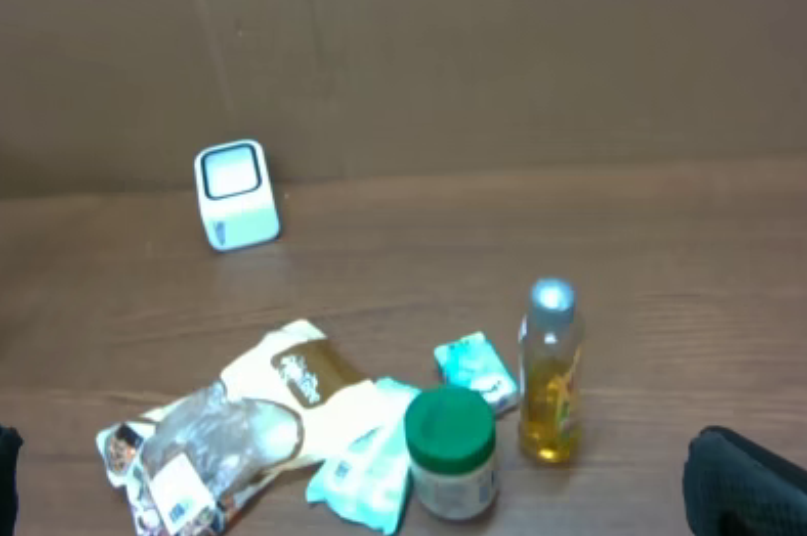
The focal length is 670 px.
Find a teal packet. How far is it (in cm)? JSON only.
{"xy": [361, 479], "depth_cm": 52.3}
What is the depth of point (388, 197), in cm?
88.2
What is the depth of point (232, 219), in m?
0.808
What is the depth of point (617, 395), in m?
0.574
